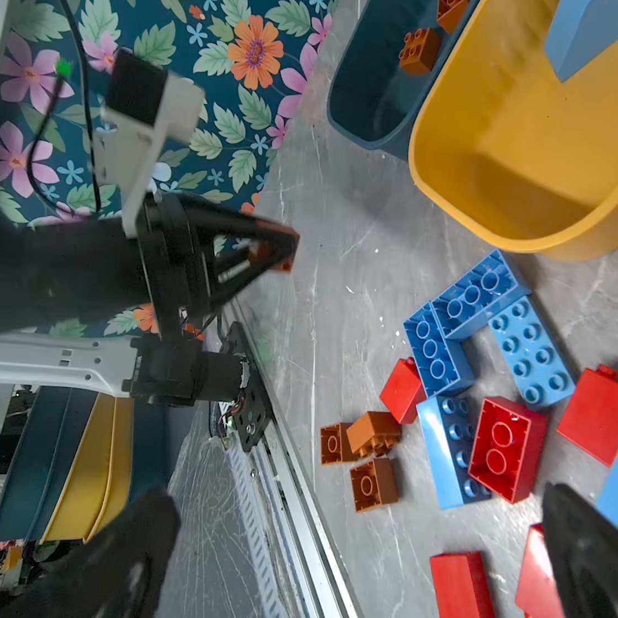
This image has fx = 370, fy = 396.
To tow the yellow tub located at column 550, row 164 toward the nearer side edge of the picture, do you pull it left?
no
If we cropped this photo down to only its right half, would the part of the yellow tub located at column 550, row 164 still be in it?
yes
